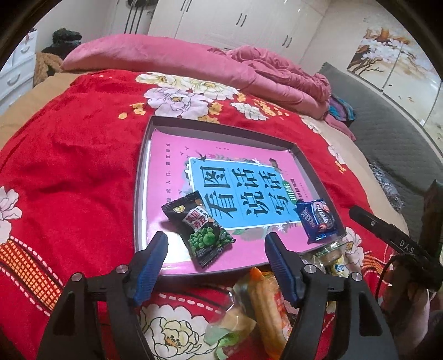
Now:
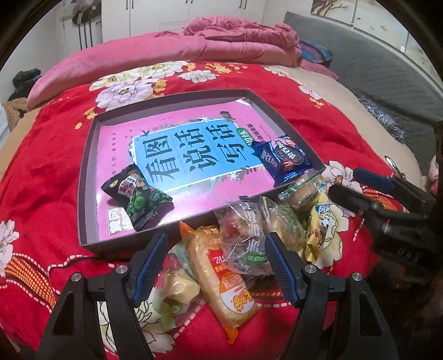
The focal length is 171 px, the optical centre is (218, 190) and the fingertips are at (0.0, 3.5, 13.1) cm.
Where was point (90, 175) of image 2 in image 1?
[142, 184]
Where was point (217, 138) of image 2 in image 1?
[268, 186]
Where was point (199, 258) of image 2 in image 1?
[268, 301]
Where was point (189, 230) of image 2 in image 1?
[262, 277]
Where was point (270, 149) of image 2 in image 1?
[311, 210]
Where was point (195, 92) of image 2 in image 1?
[250, 131]
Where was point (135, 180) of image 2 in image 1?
[206, 213]
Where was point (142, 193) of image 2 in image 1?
[212, 230]
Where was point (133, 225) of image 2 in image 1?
[198, 259]
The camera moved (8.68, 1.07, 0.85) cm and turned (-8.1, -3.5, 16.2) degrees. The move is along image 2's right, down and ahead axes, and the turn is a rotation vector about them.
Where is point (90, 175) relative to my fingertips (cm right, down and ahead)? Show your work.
Same point in image 1: (142, 184)
Lens distortion: too large to triangulate
Estimated depth ≈ 17.3 cm
Right of the camera ≈ -16.3 cm
Down from the camera ≈ -1.9 cm
Offset = (right, down, depth) - fingertips = (-16.3, -1.9, 17.3) - (0.0, 3.5, 13.1) = (-16.3, -5.4, 4.2) cm
Between the fingers? no
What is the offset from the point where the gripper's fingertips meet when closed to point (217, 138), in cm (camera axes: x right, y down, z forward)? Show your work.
Same point in image 1: (268, 186)
Lens distortion: small
Without the rotation = (268, 186) rotated by (8.1, 3.5, -16.2) degrees = (274, 146)
Shift in x = 274 - 217 = 57 px
Pixels from centre = 274 - 218 = 56 px
Depth = (focal length × move right - pixels from centre × move ahead) / shift = (171 × 8.68 - 56 × 0.85) / 57 = (1484.28 - 47.6) / 57 = 1436.68 / 57 = 25.2 cm
Right of the camera ≈ -0.1 cm
Down from the camera ≈ -7.9 cm
Offset = (right, down, depth) - fingertips = (-0.1, -7.9, 25.2) - (0.0, 3.5, 13.1) = (-0.1, -11.4, 12.1) cm
Between the fingers? no
